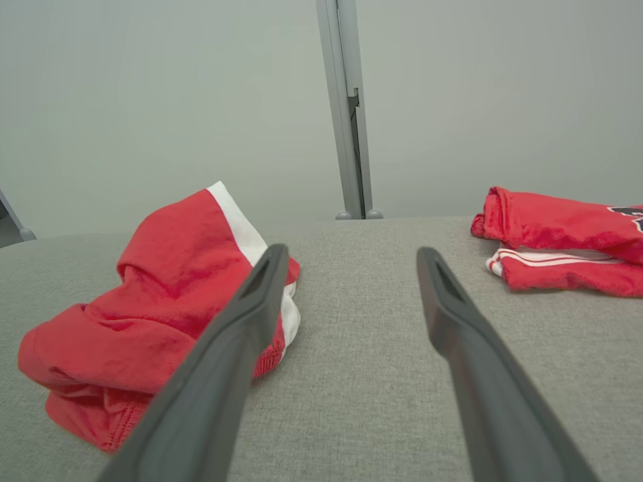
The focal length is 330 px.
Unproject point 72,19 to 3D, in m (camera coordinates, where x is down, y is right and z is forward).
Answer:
(-0.439, -0.494, 0.666)

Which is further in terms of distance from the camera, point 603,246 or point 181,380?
point 603,246

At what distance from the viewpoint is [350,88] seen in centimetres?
61.2

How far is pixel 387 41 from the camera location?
553mm

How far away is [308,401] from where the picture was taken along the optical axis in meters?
0.21

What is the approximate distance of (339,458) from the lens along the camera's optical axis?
178mm

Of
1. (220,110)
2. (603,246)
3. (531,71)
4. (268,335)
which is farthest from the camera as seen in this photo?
(220,110)

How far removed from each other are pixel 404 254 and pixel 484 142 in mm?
399

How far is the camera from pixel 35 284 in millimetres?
416

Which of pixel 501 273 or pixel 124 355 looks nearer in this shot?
pixel 124 355

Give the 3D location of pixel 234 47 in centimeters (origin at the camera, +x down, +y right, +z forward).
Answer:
(-36.3, -16.3, 61.9)

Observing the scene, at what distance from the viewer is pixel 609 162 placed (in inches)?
21.69

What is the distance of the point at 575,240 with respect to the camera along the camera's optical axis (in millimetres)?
268

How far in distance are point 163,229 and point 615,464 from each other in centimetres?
30.5

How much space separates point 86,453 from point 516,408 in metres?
0.26

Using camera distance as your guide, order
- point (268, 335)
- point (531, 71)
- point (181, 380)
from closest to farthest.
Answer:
point (181, 380) → point (268, 335) → point (531, 71)

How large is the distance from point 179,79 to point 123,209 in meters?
0.39

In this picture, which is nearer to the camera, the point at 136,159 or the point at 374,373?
the point at 374,373

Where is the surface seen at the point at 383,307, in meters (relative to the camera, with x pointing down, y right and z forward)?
(0.055, 0.051, 0.268)

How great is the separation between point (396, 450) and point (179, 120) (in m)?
0.74

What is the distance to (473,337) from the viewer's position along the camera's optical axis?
0.07 meters

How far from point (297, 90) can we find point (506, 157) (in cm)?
42.5

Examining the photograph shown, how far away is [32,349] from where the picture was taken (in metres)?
0.19
